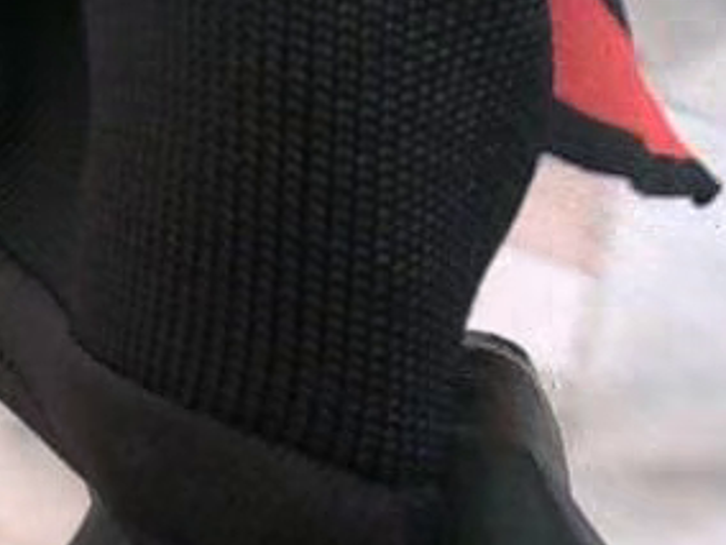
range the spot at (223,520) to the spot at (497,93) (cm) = 3
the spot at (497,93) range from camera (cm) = 6
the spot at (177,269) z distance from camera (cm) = 6
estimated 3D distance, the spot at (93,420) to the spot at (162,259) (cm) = 1
